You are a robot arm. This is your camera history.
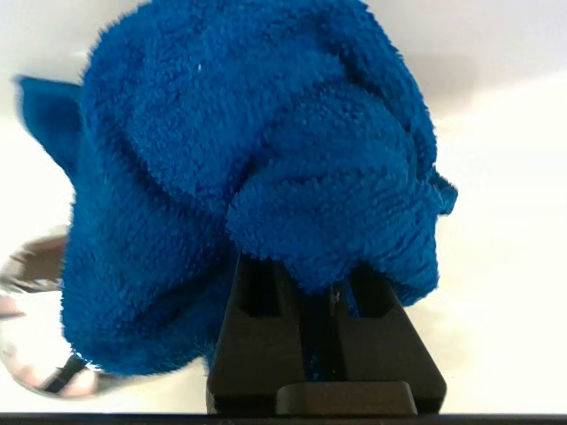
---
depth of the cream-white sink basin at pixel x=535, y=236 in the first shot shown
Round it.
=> approx. 6 inches
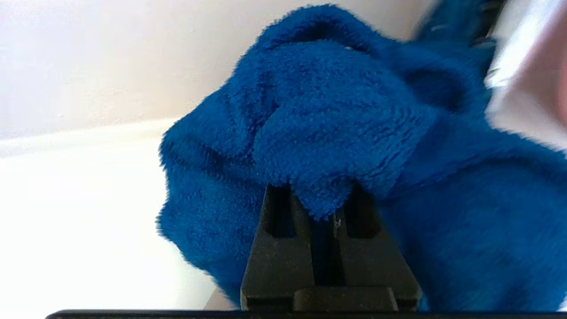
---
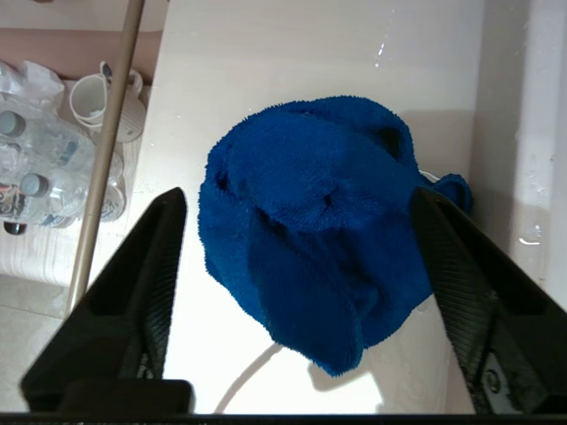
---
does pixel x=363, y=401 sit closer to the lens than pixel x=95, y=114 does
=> yes
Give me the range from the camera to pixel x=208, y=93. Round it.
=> approx. 11 inches
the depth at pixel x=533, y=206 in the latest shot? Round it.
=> approx. 7 inches
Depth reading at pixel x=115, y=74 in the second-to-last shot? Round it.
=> approx. 7 inches
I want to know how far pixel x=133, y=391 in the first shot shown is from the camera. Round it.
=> approx. 7 inches
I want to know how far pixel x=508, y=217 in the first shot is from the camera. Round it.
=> approx. 7 inches
